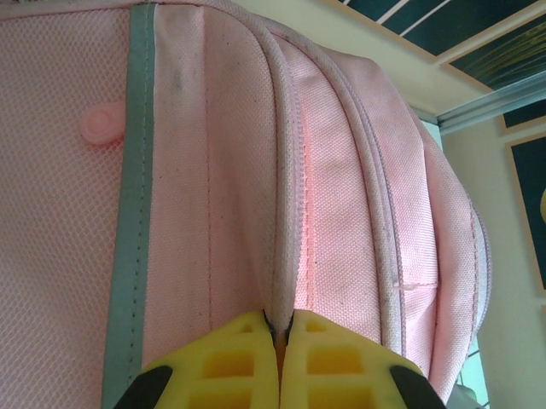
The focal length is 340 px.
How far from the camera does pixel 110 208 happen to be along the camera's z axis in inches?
4.11

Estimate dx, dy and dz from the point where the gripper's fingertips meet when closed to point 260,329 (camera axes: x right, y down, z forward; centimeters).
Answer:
(-0.4, -0.5, -1.5)

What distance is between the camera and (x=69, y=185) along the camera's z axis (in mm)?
104

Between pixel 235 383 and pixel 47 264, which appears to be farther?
pixel 47 264

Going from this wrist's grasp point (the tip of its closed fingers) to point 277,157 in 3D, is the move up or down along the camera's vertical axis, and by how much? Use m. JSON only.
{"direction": "up", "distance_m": 0.048}

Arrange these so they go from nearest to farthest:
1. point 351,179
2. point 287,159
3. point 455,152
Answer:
point 287,159 < point 351,179 < point 455,152

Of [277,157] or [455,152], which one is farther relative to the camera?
[455,152]

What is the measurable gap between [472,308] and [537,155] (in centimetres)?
74.3

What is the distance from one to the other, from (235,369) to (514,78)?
2.773 feet

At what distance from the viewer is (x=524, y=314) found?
69.2 centimetres

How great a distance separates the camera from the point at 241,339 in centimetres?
7.4

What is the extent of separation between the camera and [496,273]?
733 mm

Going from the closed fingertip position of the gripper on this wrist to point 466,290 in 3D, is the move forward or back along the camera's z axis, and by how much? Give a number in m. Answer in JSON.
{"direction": "forward", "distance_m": 0.044}

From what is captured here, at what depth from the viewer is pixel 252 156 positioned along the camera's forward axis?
0.101m

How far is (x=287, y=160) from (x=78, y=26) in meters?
0.087

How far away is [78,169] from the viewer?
0.105m

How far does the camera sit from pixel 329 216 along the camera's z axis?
0.386 ft

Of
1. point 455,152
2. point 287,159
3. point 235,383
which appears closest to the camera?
point 235,383

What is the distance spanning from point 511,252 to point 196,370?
84.1cm

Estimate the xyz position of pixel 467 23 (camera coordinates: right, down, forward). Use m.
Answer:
(0.289, -0.271, 0.493)

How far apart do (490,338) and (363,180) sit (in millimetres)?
796

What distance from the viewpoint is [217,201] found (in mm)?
108

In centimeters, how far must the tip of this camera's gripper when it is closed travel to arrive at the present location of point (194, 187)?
5.1

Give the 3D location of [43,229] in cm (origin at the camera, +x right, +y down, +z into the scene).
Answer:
(-6.9, 0.7, 10.1)

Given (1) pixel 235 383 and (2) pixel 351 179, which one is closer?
(1) pixel 235 383

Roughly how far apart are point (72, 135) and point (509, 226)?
2.773ft

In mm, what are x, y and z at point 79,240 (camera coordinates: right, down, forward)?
(-58, 10, 102)
